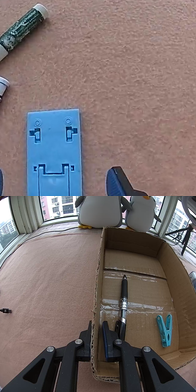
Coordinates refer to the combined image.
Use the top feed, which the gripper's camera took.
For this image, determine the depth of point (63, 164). Looks like 5.5 in.
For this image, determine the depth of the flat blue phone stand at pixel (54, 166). Looks like 5.5 in.
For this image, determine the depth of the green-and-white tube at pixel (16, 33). Looks like 6.8 in.
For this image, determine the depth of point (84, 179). Looks like 5.5 in.
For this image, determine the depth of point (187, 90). Looks like 6.5 in.
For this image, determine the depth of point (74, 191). Looks like 5.2 in.
